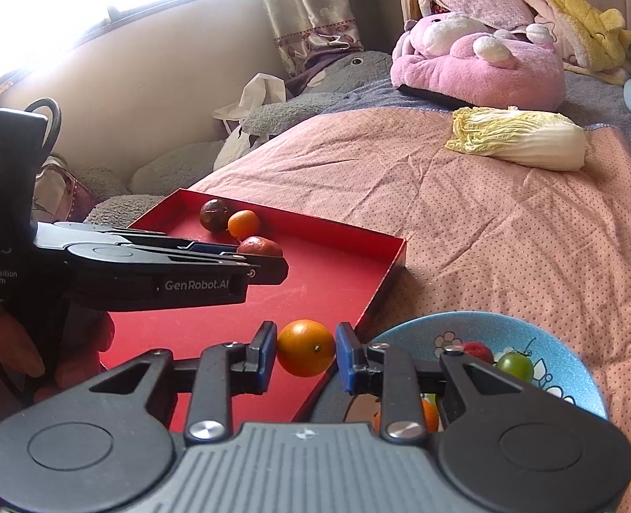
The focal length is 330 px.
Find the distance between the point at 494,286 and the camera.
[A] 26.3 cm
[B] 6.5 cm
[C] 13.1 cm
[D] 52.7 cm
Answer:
A
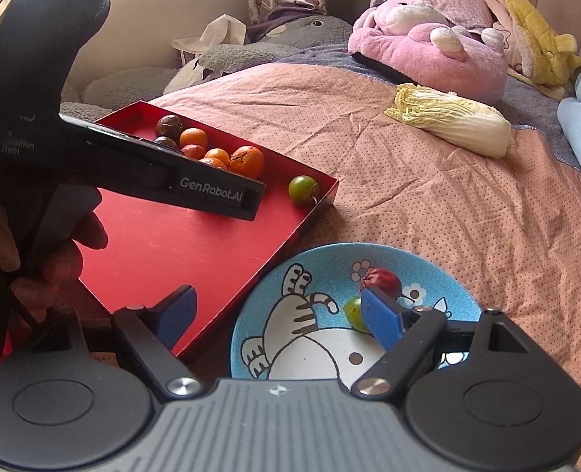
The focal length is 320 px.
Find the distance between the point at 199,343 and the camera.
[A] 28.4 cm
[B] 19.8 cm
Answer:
B
